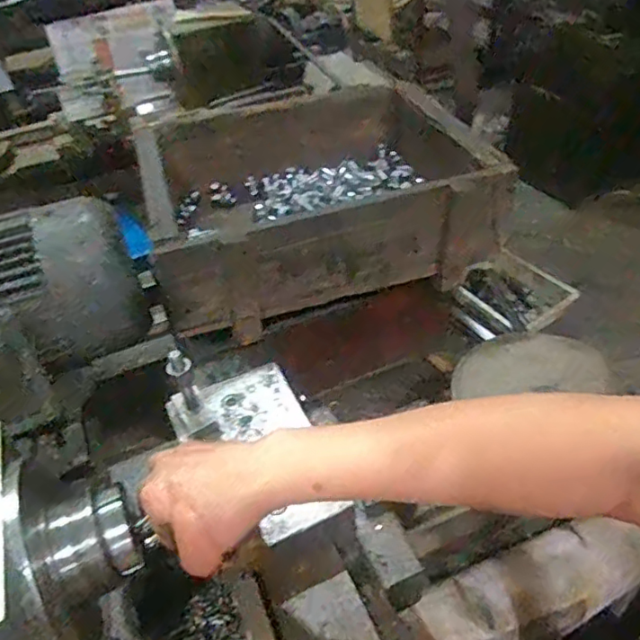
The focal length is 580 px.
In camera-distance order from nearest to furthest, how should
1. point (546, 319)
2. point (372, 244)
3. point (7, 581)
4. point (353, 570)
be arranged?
point (7, 581) → point (353, 570) → point (372, 244) → point (546, 319)

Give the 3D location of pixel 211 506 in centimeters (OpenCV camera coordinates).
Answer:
(-6.8, 11.7, 36.2)

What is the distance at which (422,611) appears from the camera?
1.819 feet

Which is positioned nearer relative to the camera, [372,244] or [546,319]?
[372,244]

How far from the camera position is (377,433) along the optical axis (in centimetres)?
35.0

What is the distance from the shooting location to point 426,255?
64.6cm

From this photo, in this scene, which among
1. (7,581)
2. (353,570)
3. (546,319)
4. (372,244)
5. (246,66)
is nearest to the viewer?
(7,581)

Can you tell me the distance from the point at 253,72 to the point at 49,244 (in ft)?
2.488

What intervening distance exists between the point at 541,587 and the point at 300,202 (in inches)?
19.93

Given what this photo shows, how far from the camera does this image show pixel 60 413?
0.650m

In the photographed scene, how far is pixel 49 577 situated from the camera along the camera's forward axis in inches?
15.35

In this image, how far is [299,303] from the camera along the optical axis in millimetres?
653

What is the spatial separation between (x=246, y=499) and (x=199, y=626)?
162mm

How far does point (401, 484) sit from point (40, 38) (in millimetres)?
2778

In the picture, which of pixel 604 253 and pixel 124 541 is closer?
pixel 124 541

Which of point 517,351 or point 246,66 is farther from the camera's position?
point 246,66

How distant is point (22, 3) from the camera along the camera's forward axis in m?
2.391

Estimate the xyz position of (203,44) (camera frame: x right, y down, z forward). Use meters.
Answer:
(-0.242, -0.573, 1.201)

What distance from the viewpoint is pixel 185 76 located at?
1.234 m

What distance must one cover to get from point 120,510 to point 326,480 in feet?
0.534

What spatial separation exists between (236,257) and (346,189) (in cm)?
23.3

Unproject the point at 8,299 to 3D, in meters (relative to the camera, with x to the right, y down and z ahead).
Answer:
(-0.324, -0.021, 0.600)

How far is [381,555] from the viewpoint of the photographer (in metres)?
0.484
